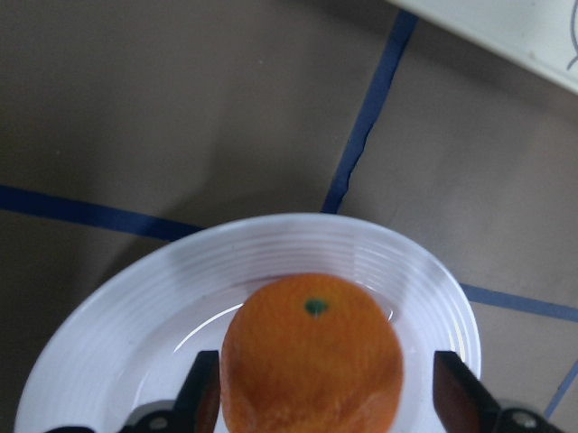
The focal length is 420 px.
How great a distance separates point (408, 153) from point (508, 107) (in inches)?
2.31

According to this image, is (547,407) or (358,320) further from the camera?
(547,407)

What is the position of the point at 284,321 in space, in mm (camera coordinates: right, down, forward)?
(-3, 40, 161)

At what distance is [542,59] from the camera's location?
0.21 metres

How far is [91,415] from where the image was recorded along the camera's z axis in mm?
177

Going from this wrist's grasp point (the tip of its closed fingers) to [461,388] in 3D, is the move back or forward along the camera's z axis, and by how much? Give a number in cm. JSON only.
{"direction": "back", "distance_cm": 3.0}

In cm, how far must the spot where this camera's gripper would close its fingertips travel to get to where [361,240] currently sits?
5.5

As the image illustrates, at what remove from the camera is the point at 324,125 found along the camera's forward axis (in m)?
0.19

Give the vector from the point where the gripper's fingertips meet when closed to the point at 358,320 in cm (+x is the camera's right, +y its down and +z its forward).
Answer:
(1.4, -1.7, 0.3)

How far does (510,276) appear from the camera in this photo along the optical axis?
0.852ft

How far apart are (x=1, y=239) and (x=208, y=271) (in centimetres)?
8.4

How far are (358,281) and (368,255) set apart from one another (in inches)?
0.59

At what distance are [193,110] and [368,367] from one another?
0.396ft

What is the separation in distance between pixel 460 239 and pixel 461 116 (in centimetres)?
7.0

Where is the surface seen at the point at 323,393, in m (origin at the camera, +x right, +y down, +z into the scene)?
(0.011, 0.061, 0.145)

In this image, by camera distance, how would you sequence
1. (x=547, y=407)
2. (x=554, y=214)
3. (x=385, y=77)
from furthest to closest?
1. (x=547, y=407)
2. (x=554, y=214)
3. (x=385, y=77)

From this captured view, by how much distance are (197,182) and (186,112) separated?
0.098 ft

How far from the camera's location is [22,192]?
163 mm

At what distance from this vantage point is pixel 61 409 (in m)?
0.17

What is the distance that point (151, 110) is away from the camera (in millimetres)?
166

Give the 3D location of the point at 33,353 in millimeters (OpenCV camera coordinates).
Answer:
(-116, 61, 188)

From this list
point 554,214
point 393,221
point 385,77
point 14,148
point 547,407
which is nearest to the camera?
point 14,148

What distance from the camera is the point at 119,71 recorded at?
0.517 feet

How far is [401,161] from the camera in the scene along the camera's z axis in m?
0.21

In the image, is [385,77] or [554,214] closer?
[385,77]

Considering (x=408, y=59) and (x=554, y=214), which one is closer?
(x=408, y=59)

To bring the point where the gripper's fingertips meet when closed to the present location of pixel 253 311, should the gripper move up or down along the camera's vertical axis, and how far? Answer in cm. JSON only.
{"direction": "up", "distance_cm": 2.0}
